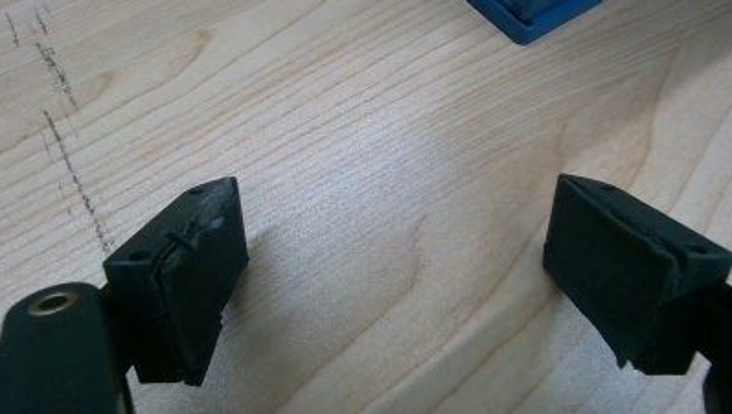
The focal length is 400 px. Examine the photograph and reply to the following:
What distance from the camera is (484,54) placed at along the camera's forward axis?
0.131m

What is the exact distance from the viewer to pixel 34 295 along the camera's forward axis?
0.063 meters

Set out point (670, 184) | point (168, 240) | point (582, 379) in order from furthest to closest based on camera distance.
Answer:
1. point (670, 184)
2. point (582, 379)
3. point (168, 240)

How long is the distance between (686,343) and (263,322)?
0.082 m

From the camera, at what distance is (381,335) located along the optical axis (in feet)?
0.305

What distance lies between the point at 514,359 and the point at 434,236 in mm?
34

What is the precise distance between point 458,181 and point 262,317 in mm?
63

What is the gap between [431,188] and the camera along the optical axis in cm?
11.0

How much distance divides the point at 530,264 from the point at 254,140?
0.083 meters

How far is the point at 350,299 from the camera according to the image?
97 millimetres

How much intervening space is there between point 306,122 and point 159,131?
0.144 feet

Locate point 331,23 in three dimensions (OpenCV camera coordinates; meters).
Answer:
(-0.012, -0.063, 0.138)

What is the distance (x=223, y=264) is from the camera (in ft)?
0.270

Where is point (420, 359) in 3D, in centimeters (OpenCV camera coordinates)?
(1.2, 3.5, 9.1)

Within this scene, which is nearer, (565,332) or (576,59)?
(565,332)

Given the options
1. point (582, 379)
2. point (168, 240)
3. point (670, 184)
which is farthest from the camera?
point (670, 184)

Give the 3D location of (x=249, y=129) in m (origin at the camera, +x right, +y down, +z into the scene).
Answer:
(-0.035, -0.023, 0.118)

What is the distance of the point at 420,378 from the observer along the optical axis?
89mm

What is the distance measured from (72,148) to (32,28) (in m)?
0.056

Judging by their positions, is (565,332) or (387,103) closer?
(565,332)

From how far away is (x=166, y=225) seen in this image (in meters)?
0.073

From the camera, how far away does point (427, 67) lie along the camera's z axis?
0.129m
